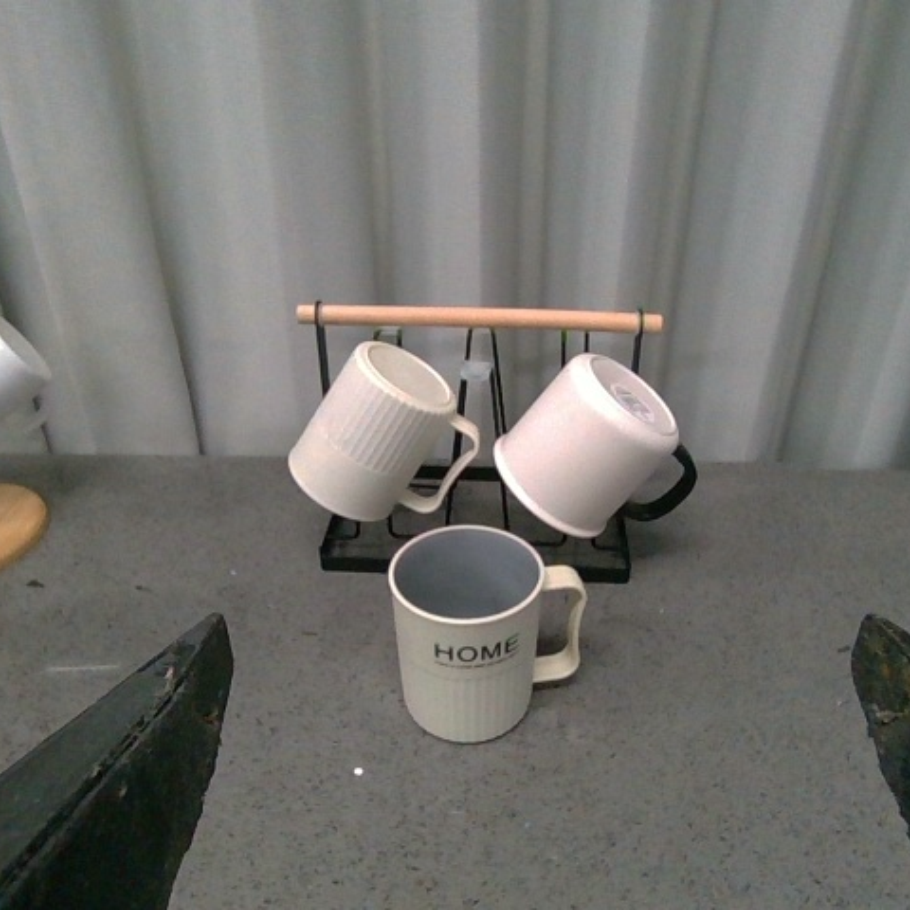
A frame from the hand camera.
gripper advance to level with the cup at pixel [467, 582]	29 cm
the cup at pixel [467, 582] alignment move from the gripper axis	left: 1 cm, down: 22 cm
